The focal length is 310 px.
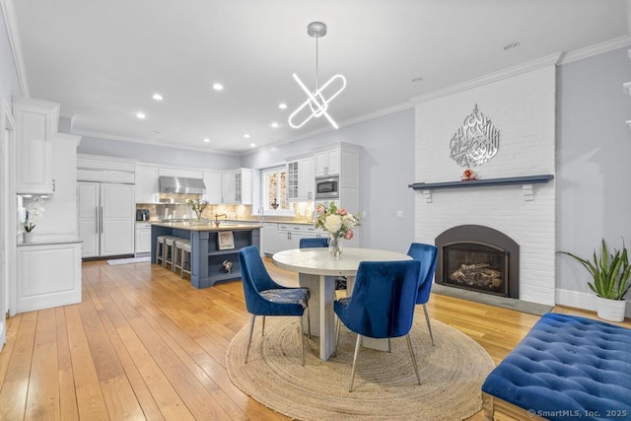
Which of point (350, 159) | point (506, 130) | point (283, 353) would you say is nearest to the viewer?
point (283, 353)

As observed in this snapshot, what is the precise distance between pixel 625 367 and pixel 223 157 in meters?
9.20

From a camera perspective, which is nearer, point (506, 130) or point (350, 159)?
point (506, 130)

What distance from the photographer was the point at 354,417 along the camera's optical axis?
1.74 m

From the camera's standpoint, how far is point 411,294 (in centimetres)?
198

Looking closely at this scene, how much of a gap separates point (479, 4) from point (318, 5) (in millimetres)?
1401

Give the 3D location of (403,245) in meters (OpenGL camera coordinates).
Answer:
(1.49, -0.60, -5.15)

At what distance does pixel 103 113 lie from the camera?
5664 mm

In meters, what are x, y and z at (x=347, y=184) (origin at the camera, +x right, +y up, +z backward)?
(0.60, 0.48, -5.70)

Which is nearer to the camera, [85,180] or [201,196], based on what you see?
[85,180]

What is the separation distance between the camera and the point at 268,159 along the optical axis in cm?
833

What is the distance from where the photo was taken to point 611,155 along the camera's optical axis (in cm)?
330

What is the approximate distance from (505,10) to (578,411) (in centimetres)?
310

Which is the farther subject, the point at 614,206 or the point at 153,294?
the point at 153,294

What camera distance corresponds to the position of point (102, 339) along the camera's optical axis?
2.75 m

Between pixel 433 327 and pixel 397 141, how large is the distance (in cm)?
322

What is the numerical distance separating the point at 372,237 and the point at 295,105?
2713mm

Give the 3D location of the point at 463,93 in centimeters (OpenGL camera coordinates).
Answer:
(211, 167, -434)

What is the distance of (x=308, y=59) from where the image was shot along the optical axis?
360 cm

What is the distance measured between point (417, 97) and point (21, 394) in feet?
17.6

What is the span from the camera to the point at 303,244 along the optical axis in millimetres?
3402

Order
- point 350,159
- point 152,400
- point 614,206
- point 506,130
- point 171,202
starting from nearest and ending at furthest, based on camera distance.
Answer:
1. point 152,400
2. point 614,206
3. point 506,130
4. point 350,159
5. point 171,202

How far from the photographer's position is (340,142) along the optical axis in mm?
5594
